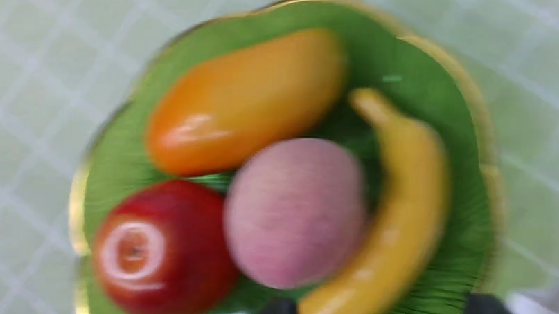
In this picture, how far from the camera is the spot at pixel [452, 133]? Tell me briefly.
Roughly 33.8 cm.

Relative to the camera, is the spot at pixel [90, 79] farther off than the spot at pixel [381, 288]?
yes

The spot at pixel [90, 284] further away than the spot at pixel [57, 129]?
no

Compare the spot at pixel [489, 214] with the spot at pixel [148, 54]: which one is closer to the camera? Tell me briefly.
The closer one is the spot at pixel [489, 214].

